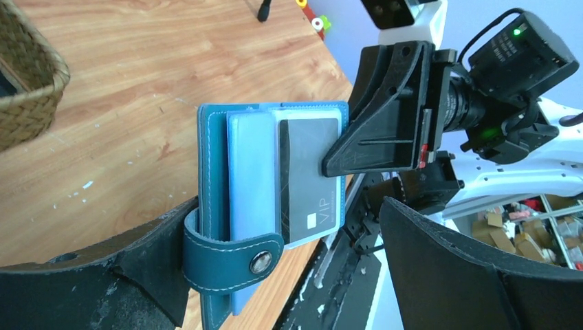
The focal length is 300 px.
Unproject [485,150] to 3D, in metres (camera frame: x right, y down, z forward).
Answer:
(0.203, -0.019, 0.316)

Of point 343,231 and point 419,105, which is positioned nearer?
point 419,105

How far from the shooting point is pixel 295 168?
0.200 metres

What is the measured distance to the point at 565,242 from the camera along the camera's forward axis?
360.3 cm

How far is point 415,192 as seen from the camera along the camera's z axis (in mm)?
425

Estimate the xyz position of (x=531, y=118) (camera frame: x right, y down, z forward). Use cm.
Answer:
(22.3, -4.7, 28.0)

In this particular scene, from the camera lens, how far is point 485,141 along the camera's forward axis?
1.012 feet

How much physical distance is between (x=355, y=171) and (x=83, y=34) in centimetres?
27.9

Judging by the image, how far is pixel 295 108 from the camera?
194 millimetres

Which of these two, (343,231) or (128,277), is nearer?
(128,277)

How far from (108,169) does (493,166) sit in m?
0.478

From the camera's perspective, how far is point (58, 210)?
0.211 metres

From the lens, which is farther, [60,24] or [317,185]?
[60,24]

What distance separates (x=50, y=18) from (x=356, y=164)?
29.3cm

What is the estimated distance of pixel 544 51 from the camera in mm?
230

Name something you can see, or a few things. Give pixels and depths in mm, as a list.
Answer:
- card holder [243, 172]: 131 mm
- grey credit card [310, 175]: 210 mm
- snap strap [234, 258]: 103 mm

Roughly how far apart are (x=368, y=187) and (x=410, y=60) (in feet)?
1.048

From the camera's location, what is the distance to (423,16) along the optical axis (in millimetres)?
237
